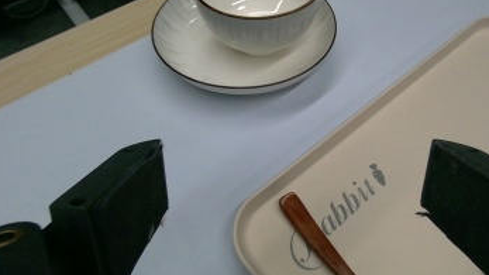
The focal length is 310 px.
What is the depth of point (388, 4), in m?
0.366
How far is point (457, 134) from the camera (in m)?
0.267
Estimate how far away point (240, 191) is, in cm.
24.2
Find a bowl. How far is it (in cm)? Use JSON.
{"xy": [243, 4], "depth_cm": 30.3}
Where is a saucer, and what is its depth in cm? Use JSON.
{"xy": [226, 72], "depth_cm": 29.7}
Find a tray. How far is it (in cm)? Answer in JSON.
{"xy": [484, 98], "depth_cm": 28.9}
